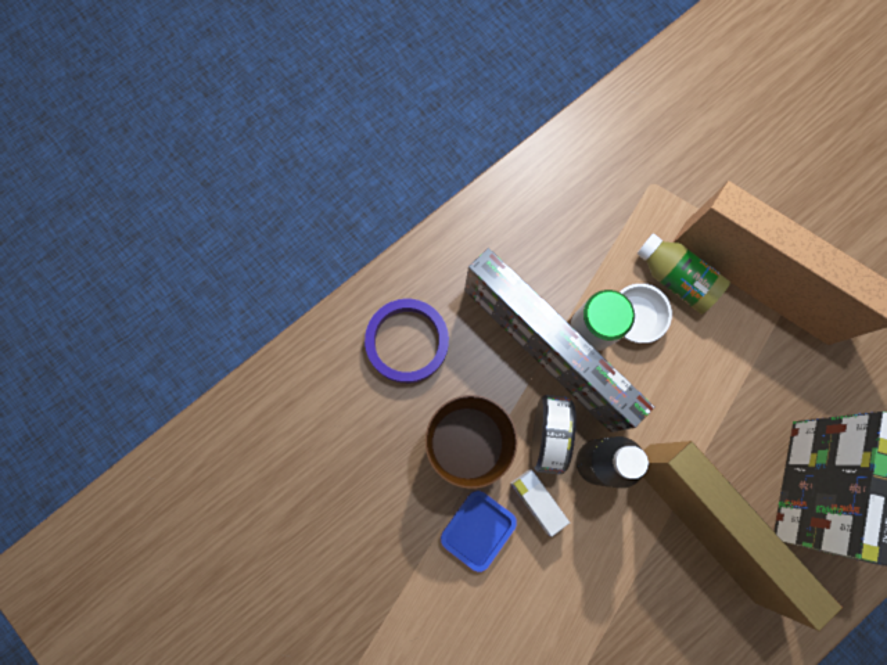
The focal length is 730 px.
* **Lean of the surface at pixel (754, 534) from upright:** 90 deg
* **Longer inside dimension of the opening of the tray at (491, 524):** 64 millimeters
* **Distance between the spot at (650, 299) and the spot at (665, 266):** 50 millimeters
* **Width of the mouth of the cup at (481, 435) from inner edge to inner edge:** 92 millimeters
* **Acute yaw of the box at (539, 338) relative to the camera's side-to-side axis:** 45 deg
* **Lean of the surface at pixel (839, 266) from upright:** 90 deg
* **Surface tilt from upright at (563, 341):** 90 deg
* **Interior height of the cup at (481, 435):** 93 millimeters
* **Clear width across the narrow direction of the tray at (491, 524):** 51 millimeters
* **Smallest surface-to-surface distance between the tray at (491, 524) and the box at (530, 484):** 19 millimeters
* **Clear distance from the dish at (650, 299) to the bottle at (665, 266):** 11 millimeters
